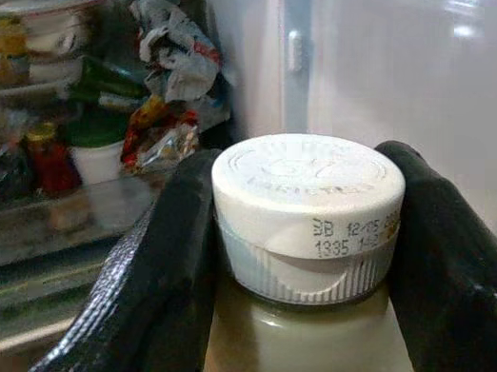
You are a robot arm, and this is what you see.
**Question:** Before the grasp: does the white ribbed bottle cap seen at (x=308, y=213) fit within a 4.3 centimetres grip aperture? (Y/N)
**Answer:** Y

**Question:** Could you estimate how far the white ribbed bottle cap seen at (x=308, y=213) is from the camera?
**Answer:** 2.3 inches

